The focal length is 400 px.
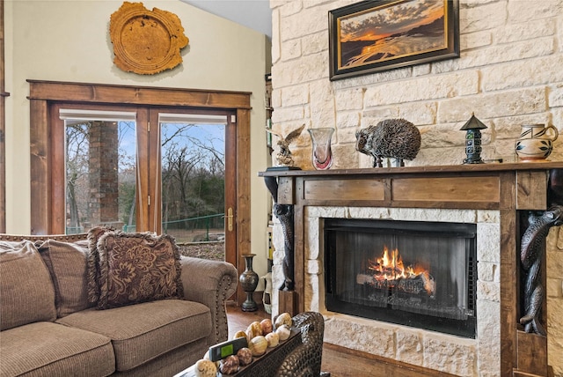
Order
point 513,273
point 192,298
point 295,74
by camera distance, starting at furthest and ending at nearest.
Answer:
point 295,74, point 192,298, point 513,273

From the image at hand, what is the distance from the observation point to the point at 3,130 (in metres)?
3.54

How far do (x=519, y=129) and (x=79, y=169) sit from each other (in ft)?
12.2

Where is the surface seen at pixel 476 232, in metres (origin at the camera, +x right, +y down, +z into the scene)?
(1.14, 0.26, 2.34)

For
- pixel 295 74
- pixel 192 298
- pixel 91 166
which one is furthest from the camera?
pixel 91 166

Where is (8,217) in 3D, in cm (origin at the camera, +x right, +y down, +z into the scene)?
(-245, 26, 357)

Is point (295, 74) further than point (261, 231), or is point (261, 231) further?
point (261, 231)

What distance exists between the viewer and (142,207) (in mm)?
4016

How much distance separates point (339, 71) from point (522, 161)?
1382mm

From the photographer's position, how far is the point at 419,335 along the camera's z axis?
249cm

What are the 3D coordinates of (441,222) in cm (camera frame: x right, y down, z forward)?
(99, 21, 247)

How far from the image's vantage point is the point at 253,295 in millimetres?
4137

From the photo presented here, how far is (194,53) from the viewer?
4.06 meters

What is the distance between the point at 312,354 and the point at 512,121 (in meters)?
1.79

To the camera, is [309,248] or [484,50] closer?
[484,50]

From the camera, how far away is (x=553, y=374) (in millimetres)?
2184

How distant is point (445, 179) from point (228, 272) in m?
1.45

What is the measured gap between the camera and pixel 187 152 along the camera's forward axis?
13.7ft

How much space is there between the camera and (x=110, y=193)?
3.97 meters

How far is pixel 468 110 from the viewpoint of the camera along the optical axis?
8.18 feet

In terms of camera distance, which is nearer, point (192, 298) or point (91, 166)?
point (192, 298)

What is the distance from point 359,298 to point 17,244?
2209mm

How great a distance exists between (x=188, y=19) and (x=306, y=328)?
344 centimetres
